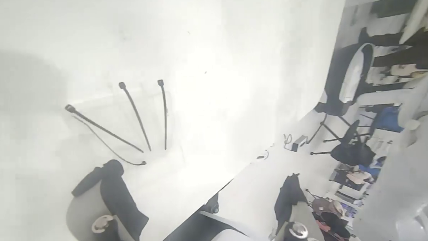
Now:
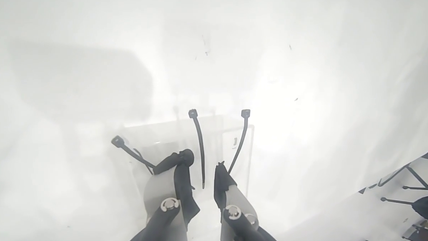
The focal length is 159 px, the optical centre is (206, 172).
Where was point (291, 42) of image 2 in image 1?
[186, 26]
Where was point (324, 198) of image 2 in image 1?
[249, 147]
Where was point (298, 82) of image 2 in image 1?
[201, 57]
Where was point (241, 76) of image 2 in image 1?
[155, 53]
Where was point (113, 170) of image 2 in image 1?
[66, 139]
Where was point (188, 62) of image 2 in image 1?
[109, 44]
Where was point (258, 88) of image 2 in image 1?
[171, 63]
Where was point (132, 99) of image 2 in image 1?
[69, 76]
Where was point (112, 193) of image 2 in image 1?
[70, 160]
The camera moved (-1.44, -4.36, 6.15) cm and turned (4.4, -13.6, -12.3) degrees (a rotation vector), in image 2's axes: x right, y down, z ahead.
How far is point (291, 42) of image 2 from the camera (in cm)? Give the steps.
Same point in image 1: (186, 26)
Lens distortion: small
Without the rotation = (186, 26) rotated by (-4.4, 13.6, 12.3) degrees = (253, 47)
Parallax in x = 253 − 291 = -38 px
Pixels from centre = 253 − 206 = 47 px
Depth = (focal length × move right − pixels from centre × move ahead) / parallax = (159 × (-1.44) − 47 × 6.15) / (-38) = (-228.96 − 289.05) / (-38) = -518.01 / (-38) = 13.6 cm
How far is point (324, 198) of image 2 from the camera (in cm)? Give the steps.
Same point in image 1: (249, 147)
Lens distortion: small
Without the rotation = (249, 147) rotated by (-4.4, 13.6, 12.3) degrees = (296, 172)
Parallax in x = 296 − 324 = -28 px
Pixels from centre = 296 − 206 = 90 px
Depth = (focal length × move right − pixels from centre × move ahead) / parallax = (159 × (-1.44) − 90 × 6.15) / (-28) = (-228.96 − 553.5) / (-28) = -782.46 / (-28) = 27.9 cm
